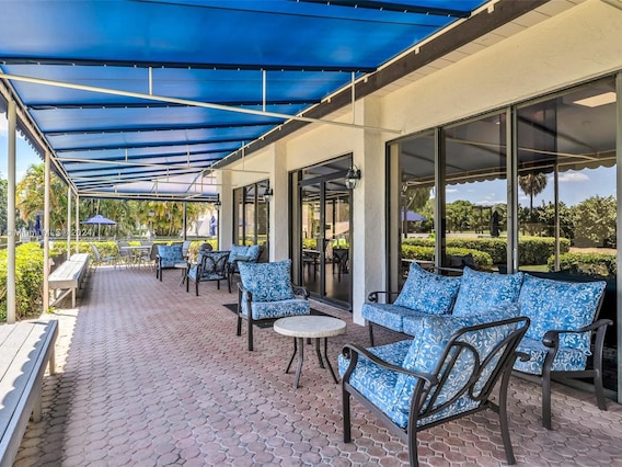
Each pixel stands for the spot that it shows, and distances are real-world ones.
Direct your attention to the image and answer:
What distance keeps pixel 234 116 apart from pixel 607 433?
5757mm

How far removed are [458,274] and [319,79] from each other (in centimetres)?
316

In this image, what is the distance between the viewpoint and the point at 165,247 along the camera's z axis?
10.5 m

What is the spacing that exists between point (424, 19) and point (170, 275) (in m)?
10.2

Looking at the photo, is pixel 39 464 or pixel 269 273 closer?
pixel 39 464

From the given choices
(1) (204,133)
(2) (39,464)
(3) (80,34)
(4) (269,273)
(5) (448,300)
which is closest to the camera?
(2) (39,464)

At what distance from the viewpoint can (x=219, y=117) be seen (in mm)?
5897

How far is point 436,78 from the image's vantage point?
5025 millimetres

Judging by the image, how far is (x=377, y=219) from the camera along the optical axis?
19.5ft

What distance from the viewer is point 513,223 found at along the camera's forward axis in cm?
426

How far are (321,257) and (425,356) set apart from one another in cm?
557

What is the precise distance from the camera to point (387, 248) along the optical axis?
235 inches

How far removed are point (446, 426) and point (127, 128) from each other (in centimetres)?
573

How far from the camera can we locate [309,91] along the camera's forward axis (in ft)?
17.8

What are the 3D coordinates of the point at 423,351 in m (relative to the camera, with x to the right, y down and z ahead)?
(0.61, 0.64, 2.06)

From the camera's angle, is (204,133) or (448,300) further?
(204,133)

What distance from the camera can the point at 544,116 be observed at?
13.4 feet

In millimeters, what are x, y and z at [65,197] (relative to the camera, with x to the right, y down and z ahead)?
(-13813, -2002, 20831)

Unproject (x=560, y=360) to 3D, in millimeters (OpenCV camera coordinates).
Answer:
(1983, 1008, 3052)

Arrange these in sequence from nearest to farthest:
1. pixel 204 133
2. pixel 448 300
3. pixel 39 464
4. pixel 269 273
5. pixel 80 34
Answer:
pixel 39 464 → pixel 80 34 → pixel 448 300 → pixel 269 273 → pixel 204 133

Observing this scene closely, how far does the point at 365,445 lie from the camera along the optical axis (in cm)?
254

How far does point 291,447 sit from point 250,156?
916cm

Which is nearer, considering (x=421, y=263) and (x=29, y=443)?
(x=29, y=443)
